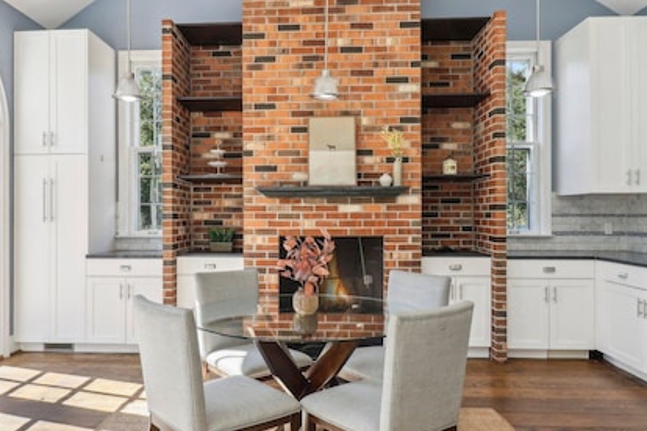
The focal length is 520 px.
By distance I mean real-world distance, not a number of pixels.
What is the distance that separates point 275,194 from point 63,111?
2.13 meters

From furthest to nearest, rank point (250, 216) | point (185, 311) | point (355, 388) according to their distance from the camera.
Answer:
point (250, 216) → point (355, 388) → point (185, 311)

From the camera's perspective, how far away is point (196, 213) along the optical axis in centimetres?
515

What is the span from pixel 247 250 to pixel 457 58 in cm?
270

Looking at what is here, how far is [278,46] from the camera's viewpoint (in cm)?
445

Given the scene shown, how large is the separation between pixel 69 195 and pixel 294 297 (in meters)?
2.96

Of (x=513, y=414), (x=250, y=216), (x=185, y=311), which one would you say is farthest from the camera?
(x=250, y=216)

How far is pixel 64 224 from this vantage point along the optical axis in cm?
462

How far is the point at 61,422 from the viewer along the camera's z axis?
3.07 meters

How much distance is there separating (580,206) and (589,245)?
39 cm

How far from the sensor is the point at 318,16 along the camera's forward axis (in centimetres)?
445

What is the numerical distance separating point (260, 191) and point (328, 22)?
154 cm

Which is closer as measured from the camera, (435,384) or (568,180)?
(435,384)

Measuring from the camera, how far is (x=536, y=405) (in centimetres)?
349

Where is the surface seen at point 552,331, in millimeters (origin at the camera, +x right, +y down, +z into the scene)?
(1966, 1006, 4537)

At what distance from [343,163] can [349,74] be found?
0.77 m

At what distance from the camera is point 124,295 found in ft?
15.1

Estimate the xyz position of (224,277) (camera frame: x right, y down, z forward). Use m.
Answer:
(-0.61, 0.38, 3.19)

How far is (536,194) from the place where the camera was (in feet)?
17.1

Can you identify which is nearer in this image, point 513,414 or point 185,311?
point 185,311

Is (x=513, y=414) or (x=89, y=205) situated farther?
(x=89, y=205)

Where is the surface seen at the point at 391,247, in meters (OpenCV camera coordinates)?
(0.57, 0.27, 4.44)

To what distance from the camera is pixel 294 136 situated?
446 centimetres
